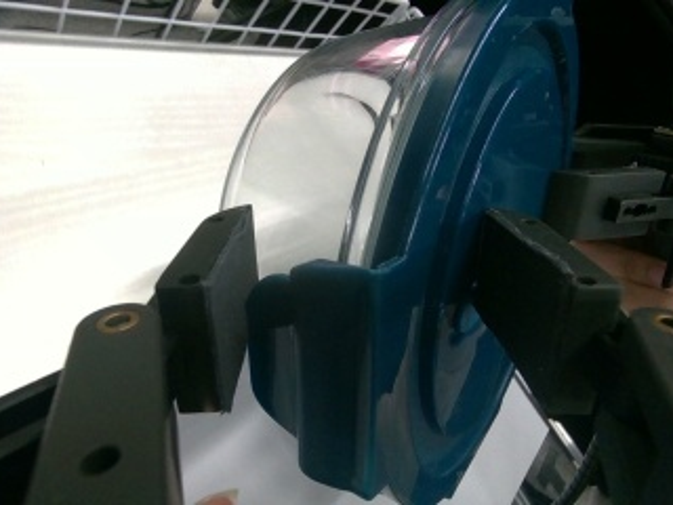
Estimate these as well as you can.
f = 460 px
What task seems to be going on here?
The gripper seems to be grasping or handling a clear container with a blue lid.

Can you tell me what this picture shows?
A clear container with a blue lid sits between two black gripper jaws, with a white surface and a white wire grid behind it.

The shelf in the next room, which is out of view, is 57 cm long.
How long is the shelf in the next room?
57 cm

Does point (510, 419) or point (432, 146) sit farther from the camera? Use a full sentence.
In this photo, of point (510, 419) and point (432, 146), the more distant one is point (510, 419).

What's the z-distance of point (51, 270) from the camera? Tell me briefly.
The depth of point (51, 270) is 32.9 cm.

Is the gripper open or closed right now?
It is partly open, with its jaws on either side of the container's lid.

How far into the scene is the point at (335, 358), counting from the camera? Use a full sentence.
The point at (335, 358) has a depth from the camera of 8.6 cm.

